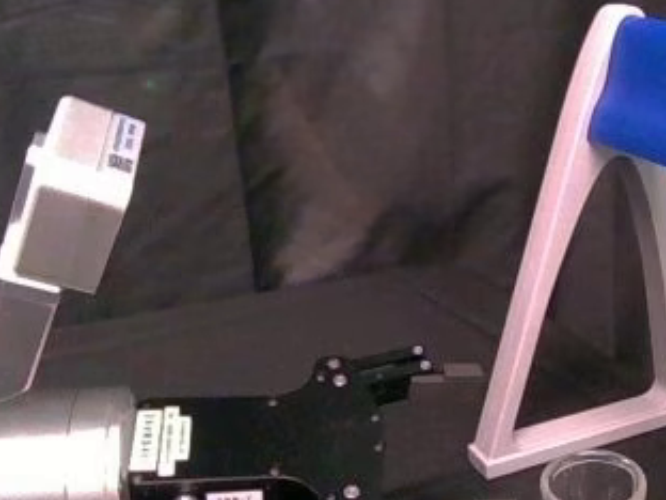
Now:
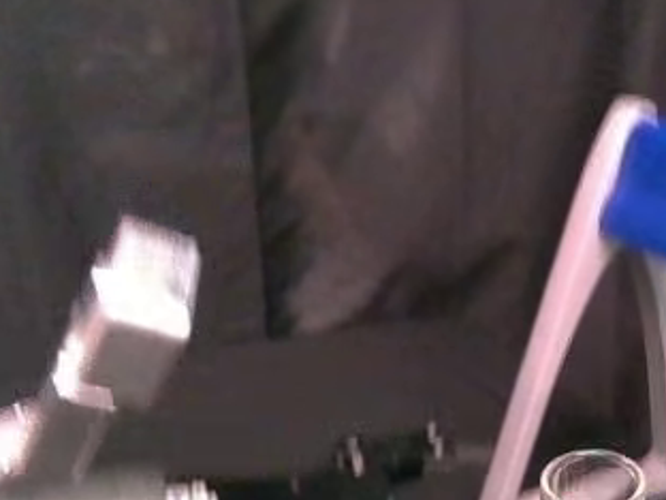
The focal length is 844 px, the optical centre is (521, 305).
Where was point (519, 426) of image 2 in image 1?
[514, 354]
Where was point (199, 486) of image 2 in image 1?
[173, 408]
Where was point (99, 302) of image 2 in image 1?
[34, 178]
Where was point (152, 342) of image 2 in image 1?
[91, 215]
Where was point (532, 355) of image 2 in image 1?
[523, 278]
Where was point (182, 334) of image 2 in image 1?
[123, 205]
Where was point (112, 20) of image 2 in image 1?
out of view
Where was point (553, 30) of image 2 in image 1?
out of view
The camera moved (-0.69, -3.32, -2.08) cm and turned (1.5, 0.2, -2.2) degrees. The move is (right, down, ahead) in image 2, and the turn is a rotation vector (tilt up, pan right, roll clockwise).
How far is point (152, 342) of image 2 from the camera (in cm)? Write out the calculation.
Same point in image 1: (91, 215)
Lens distortion: small
Without the rotation = (91, 215) rotated by (-1.5, -0.2, 2.2) degrees = (92, 221)
Parallax in y = 221 - 342 = -121 px
Pixels from centre = 221 - 305 = -84 px
Depth = (focal length * move down - pixels from centre * move ahead) / parallax = (844 * (-3.32) - (-84) * (-2.08)) / (-121) = (-2802.08 - 174.72) / (-121) = -2976.8 / (-121) = 24.6 cm
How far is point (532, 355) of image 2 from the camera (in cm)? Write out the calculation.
Same point in image 1: (523, 278)
Lens distortion: small
Without the rotation = (523, 278) rotated by (-1.5, -0.2, 2.2) degrees = (521, 300)
Parallax in y = 300 - 355 = -55 px
Pixels from centre = 300 - 305 = -5 px
Depth = (focal length * move down - pixels from centre * move ahead) / parallax = (844 * (-3.32) - (-5) * (-2.08)) / (-55) = (-2802.08 - 10.4) / (-55) = -2812.48 / (-55) = 51.1 cm
